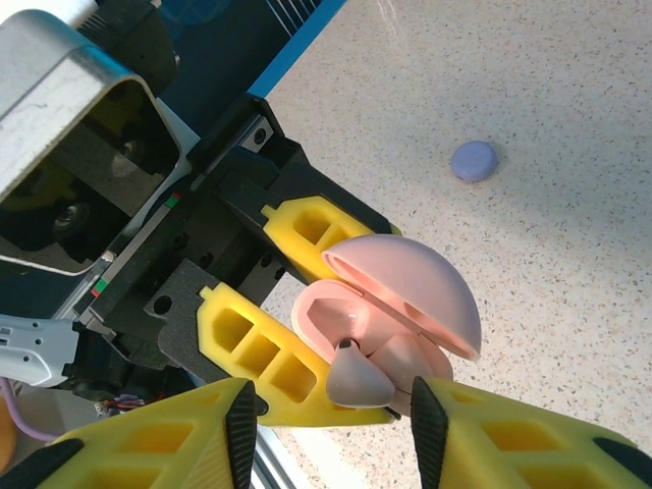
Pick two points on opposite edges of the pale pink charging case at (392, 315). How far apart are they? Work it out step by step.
True size ≈ 3.4 cm
Opposite edges: (365, 355), (436, 252)
Size in pixels = √((436 − 365)² + (355 − 252)²) = 125 px
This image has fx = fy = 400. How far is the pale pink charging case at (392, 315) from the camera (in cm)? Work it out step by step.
Distance = focal length × true size ÷ size in pixels = 400 × 3.4 ÷ 125 = 10.9 cm
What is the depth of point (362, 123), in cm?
57.5
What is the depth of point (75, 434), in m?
0.064
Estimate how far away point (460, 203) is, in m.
0.451
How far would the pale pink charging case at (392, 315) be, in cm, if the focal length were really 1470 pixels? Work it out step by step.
Distance = focal length × true size ÷ size in pixels = 1470 × 3.4 ÷ 125 = 40.0 cm
